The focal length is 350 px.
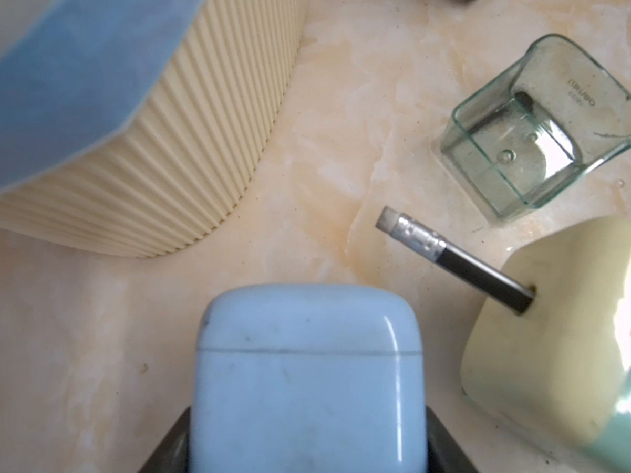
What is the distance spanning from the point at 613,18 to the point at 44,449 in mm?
335

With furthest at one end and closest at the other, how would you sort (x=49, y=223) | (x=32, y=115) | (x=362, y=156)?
(x=362, y=156) → (x=49, y=223) → (x=32, y=115)

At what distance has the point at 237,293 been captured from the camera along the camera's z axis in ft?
0.243

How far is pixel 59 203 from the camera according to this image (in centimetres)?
8.9

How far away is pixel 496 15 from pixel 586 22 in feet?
0.153

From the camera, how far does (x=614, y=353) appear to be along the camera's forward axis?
0.244ft

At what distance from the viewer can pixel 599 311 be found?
0.254 feet

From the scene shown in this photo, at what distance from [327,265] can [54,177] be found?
108 mm

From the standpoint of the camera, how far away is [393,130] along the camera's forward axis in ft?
0.577

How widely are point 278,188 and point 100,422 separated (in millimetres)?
121

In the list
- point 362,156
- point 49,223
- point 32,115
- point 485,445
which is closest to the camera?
point 32,115

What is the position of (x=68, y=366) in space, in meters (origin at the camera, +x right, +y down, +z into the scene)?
(-0.108, 0.053, 0.155)

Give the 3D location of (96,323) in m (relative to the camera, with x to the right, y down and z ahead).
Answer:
(-0.098, 0.037, 0.159)

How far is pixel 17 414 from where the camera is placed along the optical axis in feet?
0.495

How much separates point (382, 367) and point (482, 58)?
6.95 inches

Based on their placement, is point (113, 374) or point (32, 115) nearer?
point (32, 115)

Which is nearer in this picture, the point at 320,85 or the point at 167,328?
the point at 167,328

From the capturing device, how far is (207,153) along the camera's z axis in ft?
0.371

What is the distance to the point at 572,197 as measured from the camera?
165 mm

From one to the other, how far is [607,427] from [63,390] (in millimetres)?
187

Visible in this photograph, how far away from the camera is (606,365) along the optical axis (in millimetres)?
74

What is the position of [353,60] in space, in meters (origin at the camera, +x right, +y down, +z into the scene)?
(0.020, -0.088, 0.186)
